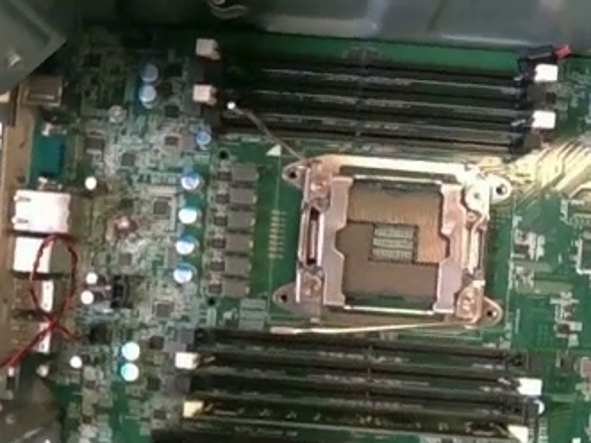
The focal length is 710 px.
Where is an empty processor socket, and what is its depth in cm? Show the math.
Location: (391, 238)
Endpoints: (298, 234), (485, 242)
Size in pixels = √((485 − 298)² + (242 − 234)²) = 187 px
True size ≈ 8.3 cm
Depth = focal length × true size ÷ size in pixels = 710 × 8.3 ÷ 187 = 31.5 cm
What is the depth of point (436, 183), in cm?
31.4
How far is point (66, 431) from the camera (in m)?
0.32
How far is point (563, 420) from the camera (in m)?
0.31
